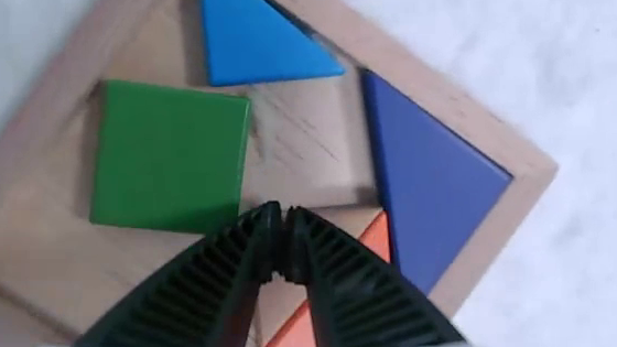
Which half of a mirrored copy of this photo contains the green square, right or left? -> right
If the green square were pushed to the left in the image, would it end up nearer the photo's centre? -> no
If the items were numbered upward starting from the bottom of the picture, which of the green square or the light blue triangle at (248, 30) gets the smaller number? -> the green square
If the dark blue triangle at (426, 176) were nudged away from the picture's centre line, which way would it travel, right or left? -> right
